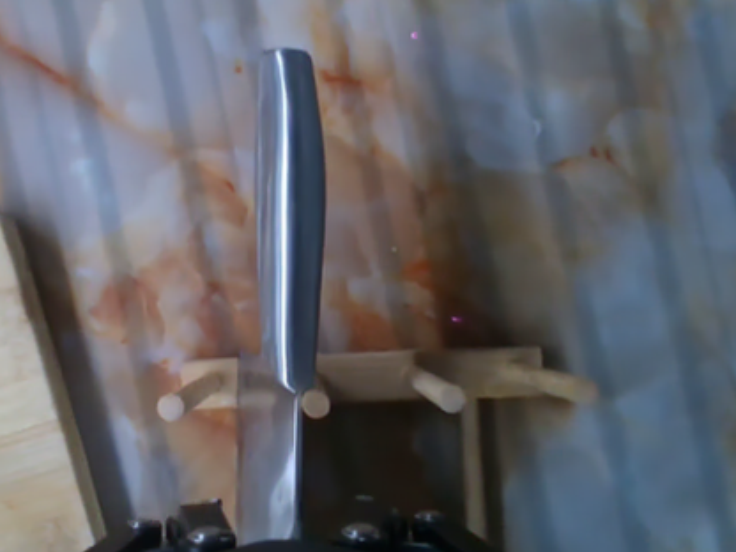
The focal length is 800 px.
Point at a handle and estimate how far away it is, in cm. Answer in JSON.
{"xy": [287, 147], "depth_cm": 26.7}
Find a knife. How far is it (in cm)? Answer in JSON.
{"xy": [276, 370], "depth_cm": 27.1}
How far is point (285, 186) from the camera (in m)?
0.266
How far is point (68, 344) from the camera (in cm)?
36.1
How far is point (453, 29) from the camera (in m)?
0.361
